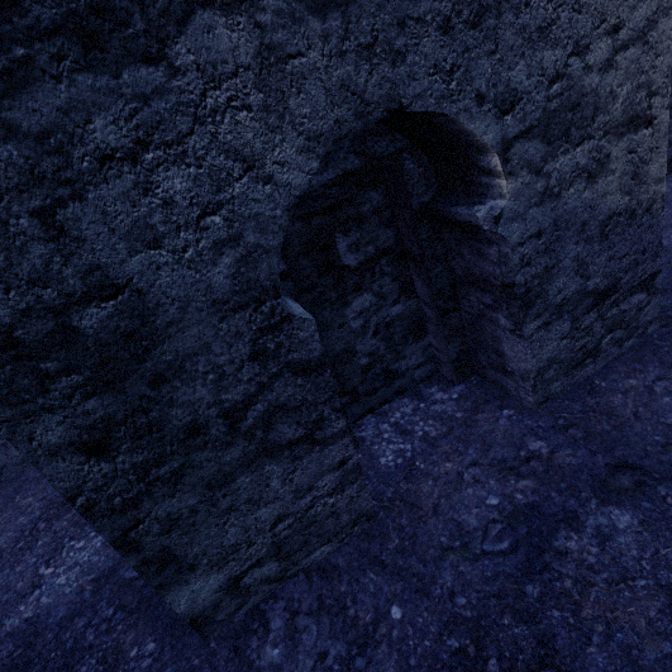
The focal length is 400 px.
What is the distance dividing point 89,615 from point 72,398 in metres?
1.81

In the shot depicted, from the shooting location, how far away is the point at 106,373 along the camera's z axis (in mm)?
1457

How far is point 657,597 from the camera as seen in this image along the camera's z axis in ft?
5.71

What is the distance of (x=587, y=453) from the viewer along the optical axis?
2324mm

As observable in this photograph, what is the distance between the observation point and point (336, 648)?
6.38ft

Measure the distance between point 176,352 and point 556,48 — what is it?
2075 millimetres

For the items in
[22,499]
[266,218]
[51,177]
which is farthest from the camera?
[22,499]

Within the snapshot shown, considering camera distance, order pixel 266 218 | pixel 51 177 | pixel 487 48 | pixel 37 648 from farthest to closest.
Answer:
pixel 37 648
pixel 487 48
pixel 266 218
pixel 51 177

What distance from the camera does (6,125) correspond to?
1084 mm

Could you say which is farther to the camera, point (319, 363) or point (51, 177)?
point (319, 363)

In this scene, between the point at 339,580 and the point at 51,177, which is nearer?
the point at 51,177

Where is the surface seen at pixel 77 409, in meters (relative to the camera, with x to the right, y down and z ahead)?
(-0.93, 0.26, 1.46)

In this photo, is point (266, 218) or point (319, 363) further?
point (319, 363)

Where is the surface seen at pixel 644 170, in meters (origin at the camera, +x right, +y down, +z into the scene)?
(1.74, -0.95, 2.25)

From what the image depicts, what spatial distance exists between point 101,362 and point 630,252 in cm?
289

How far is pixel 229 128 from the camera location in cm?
131

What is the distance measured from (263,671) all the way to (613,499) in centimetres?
186

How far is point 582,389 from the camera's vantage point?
269 centimetres

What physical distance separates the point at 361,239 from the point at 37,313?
1750 millimetres

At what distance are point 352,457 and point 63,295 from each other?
1474 millimetres

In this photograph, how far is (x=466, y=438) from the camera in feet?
8.72

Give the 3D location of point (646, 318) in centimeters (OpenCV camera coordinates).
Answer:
(213, -13, 280)

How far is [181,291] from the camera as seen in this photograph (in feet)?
4.77
